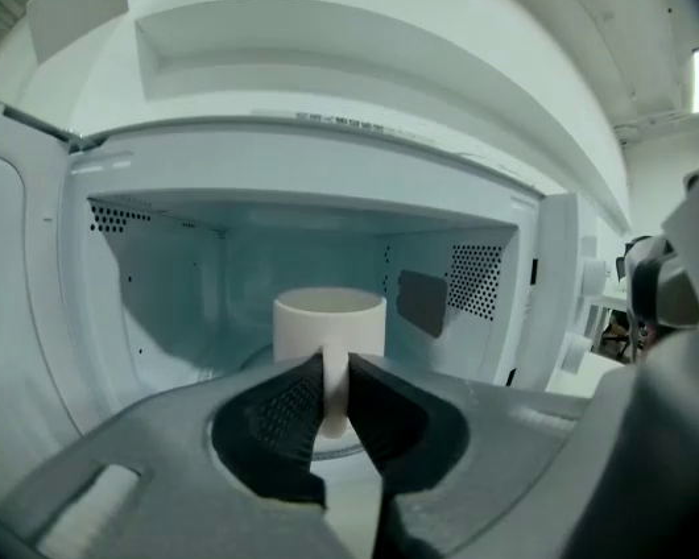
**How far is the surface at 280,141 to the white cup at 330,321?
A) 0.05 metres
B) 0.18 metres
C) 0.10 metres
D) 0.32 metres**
C) 0.10 metres

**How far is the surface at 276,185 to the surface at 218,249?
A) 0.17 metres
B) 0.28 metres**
B) 0.28 metres

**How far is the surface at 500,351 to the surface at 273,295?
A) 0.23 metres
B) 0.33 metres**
B) 0.33 metres

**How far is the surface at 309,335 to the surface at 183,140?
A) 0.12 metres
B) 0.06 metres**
A) 0.12 metres

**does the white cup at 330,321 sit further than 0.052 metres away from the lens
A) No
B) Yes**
B) Yes

